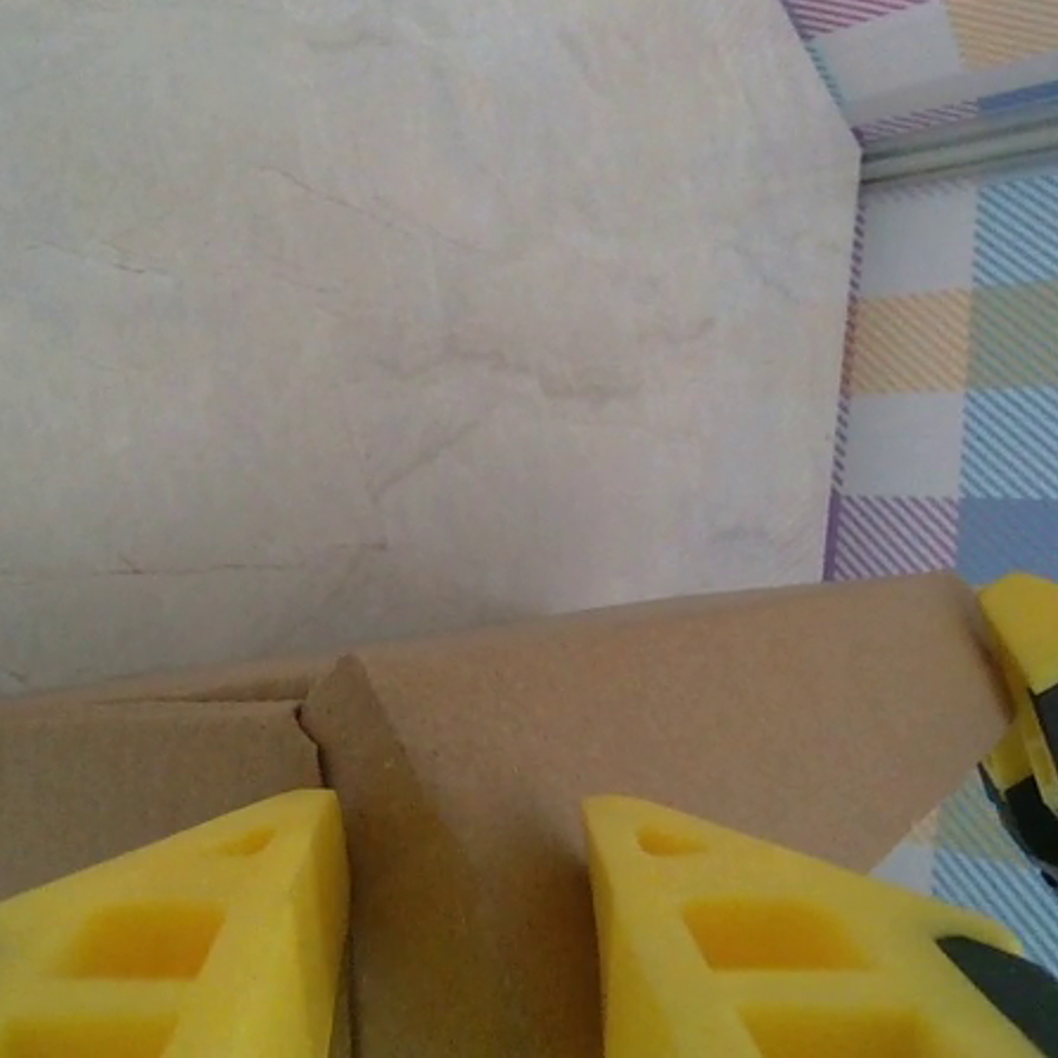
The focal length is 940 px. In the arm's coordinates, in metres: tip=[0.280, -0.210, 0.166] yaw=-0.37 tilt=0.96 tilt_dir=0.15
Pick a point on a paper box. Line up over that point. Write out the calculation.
Paper box: pixel (646, 727)
Where the gripper would land: (449, 844)
Offset right in the picture: about 0.037 m
Offset up in the picture: about 0.005 m
Picture right, in the arm's axes = (cos(yaw), sin(yaw)) = (cos(-0.37), sin(-0.37)) = (0.932, -0.362)
Picture up, in the arm's axes = (-sin(yaw), cos(yaw)) = (0.362, 0.932)
Move = offset right * picture right + offset up * picture up = 0.037 * (0.932, -0.362) + 0.005 * (0.362, 0.932) = (0.036, -0.009) m
Target = tip + move = (0.280, -0.210) + (0.036, -0.009) = (0.316, -0.219) m
Length of the move = sqrt(0.036^2 + (-0.009)^2) = 0.037 m
Lined up already (within 0.02 m)? 0.037 >= 0.02, so no
